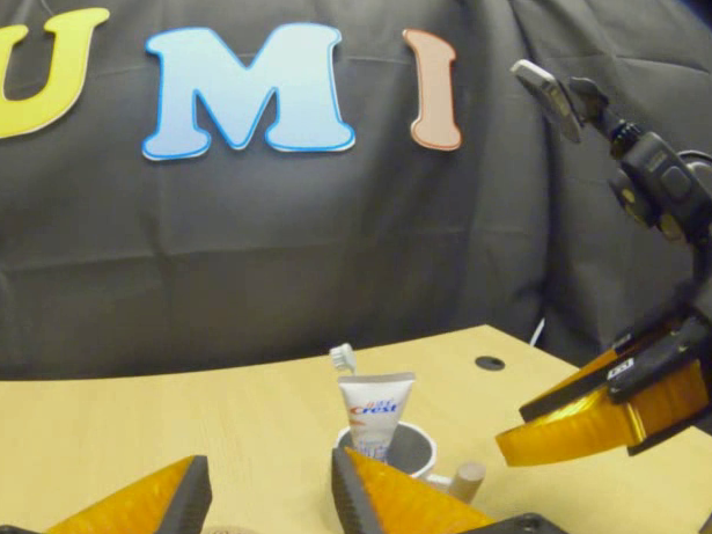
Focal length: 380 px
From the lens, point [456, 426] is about 425 mm away.
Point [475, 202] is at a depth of 871 mm.
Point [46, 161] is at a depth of 474 mm.
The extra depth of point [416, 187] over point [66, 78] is 336 mm.
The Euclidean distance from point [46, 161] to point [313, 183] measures 515 mm.
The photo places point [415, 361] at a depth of 610 mm.
